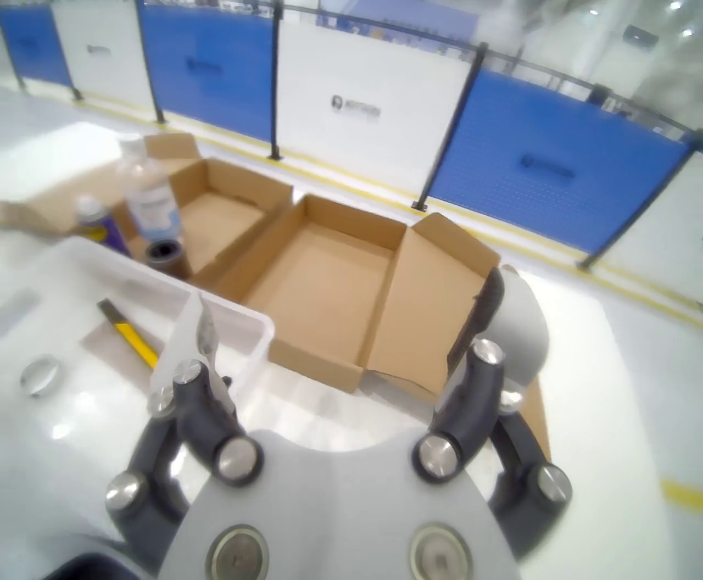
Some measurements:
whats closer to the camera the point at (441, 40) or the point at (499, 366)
The point at (499, 366)

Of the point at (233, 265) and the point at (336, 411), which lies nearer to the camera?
The point at (336, 411)

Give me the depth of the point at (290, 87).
Approximately 217.1 centimeters

